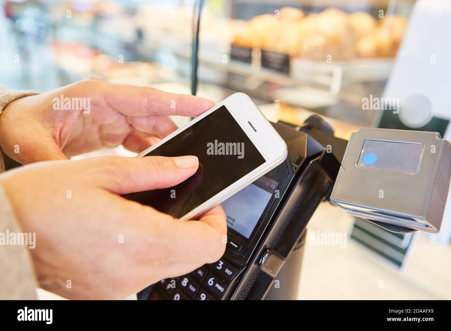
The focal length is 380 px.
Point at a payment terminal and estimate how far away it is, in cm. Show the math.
Pixel: (261, 226)
Endpoints: (199, 298), (325, 148)
Size in pixels = √((325 − 199)² + (298 − 148)²) = 196 px
True size ≈ 14.9 cm
Distance = focal length × true size / size in pixels = 380 × 14.9 / 196 = 28.9 cm
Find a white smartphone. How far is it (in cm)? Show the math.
Pixel: (219, 157)
Endpoints: (152, 206), (266, 119)
Size in pixels = √((266 − 152)² + (206 − 119)²) = 143 px
True size ≈ 11.0 cm
Distance = focal length × true size / size in pixels = 380 × 11.0 / 143 = 29.2 cm
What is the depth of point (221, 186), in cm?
28.4
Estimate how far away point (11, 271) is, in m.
0.204
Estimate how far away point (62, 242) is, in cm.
22.1
